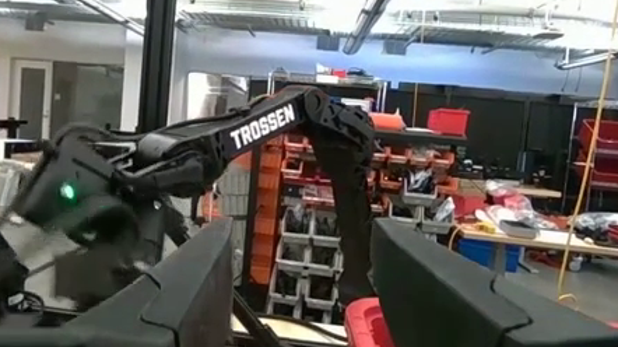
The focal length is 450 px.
- Quick sanity check: the point at (95, 193) more than 0.7 m out from the camera?
- No
- Please tell me the depth of the point at (185, 311) as seen from the camera. Answer in a sentence.
- The camera sees the point at (185, 311) at a depth of 0.06 m.
- How far away from the viewer does the point at (126, 256) sit? Answer in a sentence.
- Measured from the camera, the point at (126, 256) is 0.34 m away.
- Compared with the point at (325, 225), is the point at (562, 150) closer to the camera?
- No
- If you measured from the camera, would the point at (522, 151) or the point at (315, 167) be closer? Answer in a sentence.
- Of the point at (315, 167) and the point at (522, 151), the one nearer the lens is the point at (315, 167).
